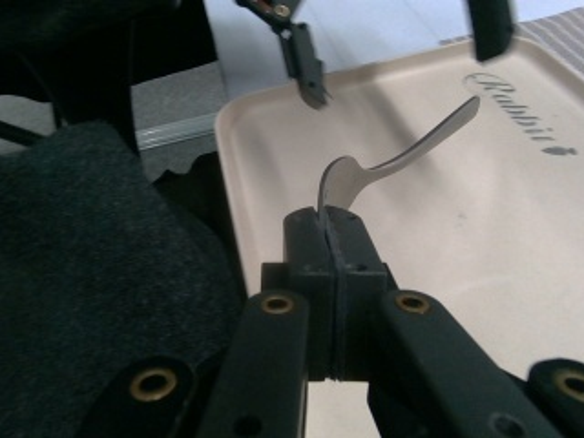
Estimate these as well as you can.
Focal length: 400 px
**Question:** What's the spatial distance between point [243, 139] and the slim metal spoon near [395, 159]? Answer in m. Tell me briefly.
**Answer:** ~0.112 meters

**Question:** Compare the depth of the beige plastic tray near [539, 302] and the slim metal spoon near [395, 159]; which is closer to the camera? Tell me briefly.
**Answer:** Looks like the beige plastic tray.

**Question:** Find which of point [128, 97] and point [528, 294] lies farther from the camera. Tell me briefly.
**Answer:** Point [128, 97] is deeper.

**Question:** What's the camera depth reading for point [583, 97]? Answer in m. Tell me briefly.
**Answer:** Point [583, 97] sits about 0.285 meters away.

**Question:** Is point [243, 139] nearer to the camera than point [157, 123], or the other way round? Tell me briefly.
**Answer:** point [243, 139]

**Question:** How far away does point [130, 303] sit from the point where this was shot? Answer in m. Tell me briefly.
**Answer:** Roughly 0.203 meters.

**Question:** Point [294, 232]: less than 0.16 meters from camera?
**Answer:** yep

